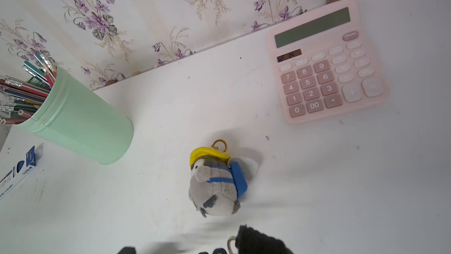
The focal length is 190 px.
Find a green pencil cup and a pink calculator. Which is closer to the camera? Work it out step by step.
Green pencil cup: pixel (75, 120), depth: about 29.2 cm
Pink calculator: pixel (331, 80), depth: about 25.7 cm
Comparison: 25.7 < 29.2
Closer: pink calculator
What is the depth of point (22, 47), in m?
0.46
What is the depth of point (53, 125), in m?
0.28
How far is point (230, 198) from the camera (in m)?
0.22
